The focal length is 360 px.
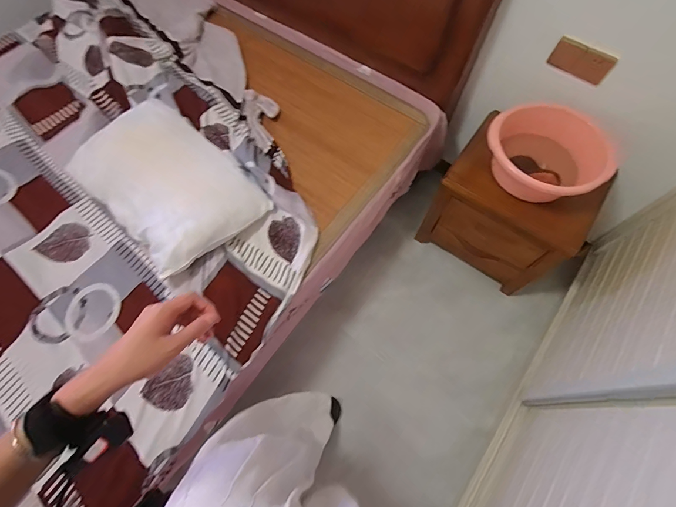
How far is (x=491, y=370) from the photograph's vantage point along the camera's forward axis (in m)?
1.49

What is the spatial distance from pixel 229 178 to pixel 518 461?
127.7cm

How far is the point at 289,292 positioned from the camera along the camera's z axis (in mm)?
1063

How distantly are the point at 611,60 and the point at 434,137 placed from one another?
0.56m

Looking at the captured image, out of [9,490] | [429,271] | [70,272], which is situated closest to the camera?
[9,490]

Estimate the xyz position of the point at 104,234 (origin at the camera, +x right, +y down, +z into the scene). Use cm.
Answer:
(-73.1, -5.9, 109.1)

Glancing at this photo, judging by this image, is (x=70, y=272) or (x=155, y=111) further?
(x=155, y=111)

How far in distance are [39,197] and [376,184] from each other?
111.9 cm

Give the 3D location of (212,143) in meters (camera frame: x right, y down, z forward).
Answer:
(-0.436, -0.382, 1.219)

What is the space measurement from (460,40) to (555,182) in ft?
1.83

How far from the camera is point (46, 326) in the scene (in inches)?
38.95

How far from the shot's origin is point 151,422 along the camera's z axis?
900 mm

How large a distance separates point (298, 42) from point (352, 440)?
66.31 inches

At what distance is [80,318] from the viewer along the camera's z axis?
101.2cm

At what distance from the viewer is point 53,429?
35.1cm

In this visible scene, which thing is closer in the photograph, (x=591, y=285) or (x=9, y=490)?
(x=9, y=490)

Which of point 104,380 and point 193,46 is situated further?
point 193,46

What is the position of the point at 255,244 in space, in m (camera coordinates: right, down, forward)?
(-0.259, -0.030, 1.109)

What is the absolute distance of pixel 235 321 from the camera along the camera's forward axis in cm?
100.6

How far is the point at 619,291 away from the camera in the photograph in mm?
1221

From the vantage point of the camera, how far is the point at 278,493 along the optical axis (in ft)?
1.87

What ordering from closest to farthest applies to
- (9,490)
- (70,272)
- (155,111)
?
(9,490)
(70,272)
(155,111)

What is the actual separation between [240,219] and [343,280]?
834mm
